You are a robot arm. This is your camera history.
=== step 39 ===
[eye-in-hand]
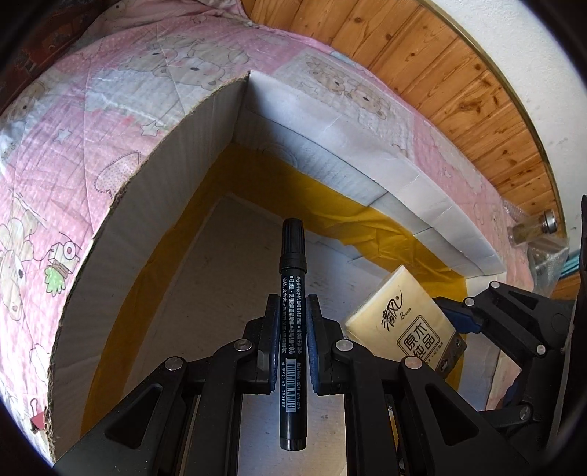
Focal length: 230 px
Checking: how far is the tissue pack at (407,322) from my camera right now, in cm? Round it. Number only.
11
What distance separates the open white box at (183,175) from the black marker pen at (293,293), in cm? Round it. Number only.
8
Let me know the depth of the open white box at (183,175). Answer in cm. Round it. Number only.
8
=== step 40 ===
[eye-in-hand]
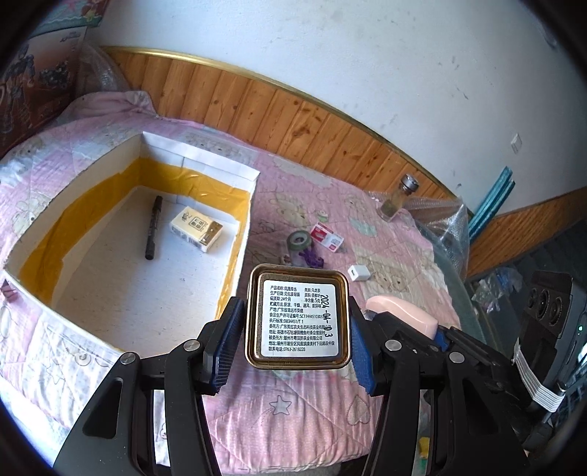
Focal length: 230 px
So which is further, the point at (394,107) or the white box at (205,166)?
point at (394,107)
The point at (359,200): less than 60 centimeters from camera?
No.
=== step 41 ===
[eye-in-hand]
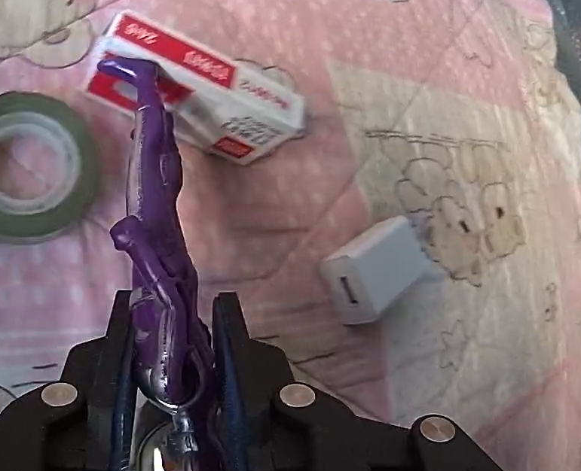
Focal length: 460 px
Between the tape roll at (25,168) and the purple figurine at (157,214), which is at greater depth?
tape roll
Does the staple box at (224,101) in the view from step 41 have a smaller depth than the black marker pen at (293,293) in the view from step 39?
No.
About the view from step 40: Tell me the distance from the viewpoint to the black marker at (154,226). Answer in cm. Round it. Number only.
31
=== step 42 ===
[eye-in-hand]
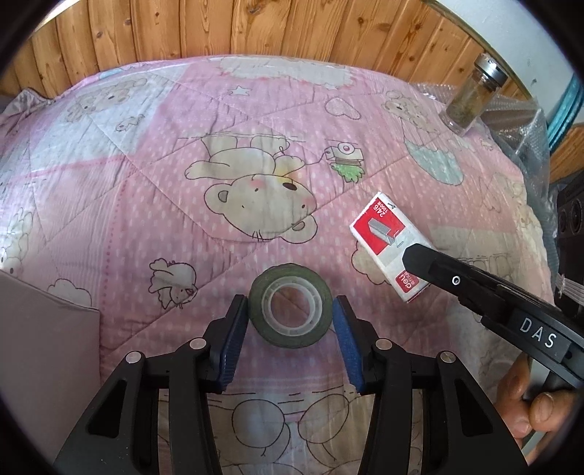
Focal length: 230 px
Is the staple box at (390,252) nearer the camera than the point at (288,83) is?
Yes.
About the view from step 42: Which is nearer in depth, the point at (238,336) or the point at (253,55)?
point at (238,336)
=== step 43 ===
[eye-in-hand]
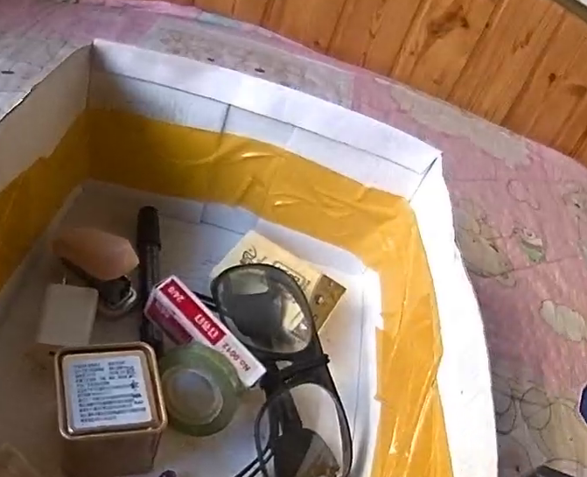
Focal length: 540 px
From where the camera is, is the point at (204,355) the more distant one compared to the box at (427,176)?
No.
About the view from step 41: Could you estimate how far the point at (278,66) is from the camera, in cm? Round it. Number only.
20
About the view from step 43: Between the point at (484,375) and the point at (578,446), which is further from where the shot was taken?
point at (578,446)
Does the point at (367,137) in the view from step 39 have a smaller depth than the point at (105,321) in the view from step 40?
Yes.
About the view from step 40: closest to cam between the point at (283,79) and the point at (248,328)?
point at (248,328)
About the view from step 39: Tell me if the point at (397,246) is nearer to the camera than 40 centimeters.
Yes.
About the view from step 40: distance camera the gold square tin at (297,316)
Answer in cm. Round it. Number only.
9
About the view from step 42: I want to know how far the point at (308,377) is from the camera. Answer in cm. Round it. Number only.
12
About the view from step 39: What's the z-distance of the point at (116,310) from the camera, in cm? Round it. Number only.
7
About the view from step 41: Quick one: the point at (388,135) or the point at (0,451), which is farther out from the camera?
point at (388,135)
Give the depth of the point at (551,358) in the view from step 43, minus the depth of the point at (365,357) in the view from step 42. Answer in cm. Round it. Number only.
35
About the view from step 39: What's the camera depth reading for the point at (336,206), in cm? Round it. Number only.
14
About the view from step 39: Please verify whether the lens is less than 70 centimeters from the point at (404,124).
Yes.
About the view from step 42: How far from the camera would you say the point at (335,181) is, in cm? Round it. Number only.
19
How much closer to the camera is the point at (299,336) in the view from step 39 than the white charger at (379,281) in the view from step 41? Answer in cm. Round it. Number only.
8
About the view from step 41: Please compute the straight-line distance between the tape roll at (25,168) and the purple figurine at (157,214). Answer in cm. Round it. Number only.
6
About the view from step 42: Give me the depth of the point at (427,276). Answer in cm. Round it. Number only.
11
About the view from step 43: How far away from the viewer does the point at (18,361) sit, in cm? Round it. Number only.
26
